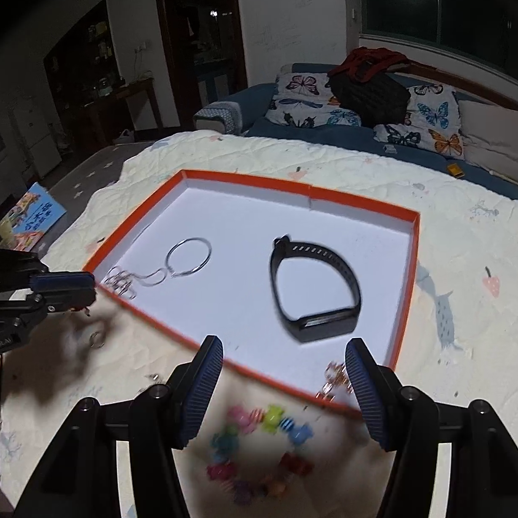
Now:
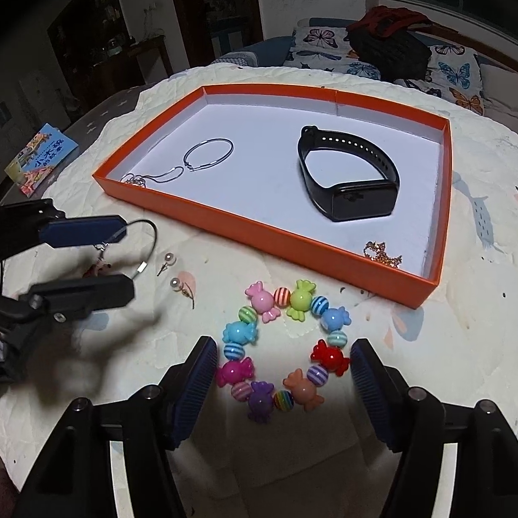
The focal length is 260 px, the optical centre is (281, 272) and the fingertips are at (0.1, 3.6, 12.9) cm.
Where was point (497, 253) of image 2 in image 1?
[456, 352]
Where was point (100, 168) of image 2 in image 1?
[88, 264]
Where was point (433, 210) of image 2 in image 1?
[393, 325]
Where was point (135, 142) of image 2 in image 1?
[120, 234]
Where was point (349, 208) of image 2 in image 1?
[314, 332]
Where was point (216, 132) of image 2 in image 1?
[195, 229]
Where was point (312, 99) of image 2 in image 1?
[286, 192]
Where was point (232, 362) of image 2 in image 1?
[220, 465]
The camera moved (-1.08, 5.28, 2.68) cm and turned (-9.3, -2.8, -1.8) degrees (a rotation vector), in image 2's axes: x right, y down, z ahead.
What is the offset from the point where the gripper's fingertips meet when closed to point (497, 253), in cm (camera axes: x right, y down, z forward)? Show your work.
Same point in image 1: (456, 352)
Lens distortion: too large to triangulate
Depth ≈ 13.2 cm
Right of the camera ≈ 14.9 cm
Down from the camera ≈ -1.3 cm
Offset = (right, down, depth) − fingertips = (14.9, -1.3, 13.2) − (0.1, 3.6, 12.9) = (14.8, -4.9, 0.3) cm
Between the fingers? no
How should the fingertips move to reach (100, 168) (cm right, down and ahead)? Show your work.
Same point in image 1: (88, 264)
Lens distortion: too large to triangulate
Depth ≈ 20.0 cm
Right of the camera ≈ -18.3 cm
Down from the camera ≈ -10.4 cm
Offset = (right, down, depth) − fingertips = (-18.3, -10.4, 20.0) − (0.1, 3.6, 12.9) = (-18.4, -14.0, 7.1) cm
Between the fingers? no
